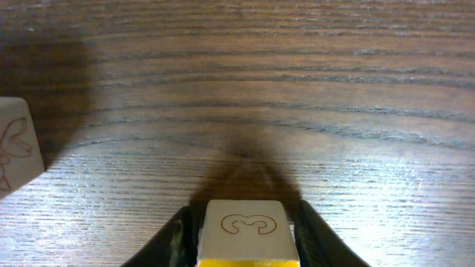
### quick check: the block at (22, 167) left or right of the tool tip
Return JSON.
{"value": "left"}

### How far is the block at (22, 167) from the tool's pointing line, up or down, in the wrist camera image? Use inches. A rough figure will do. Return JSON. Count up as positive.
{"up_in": 1}

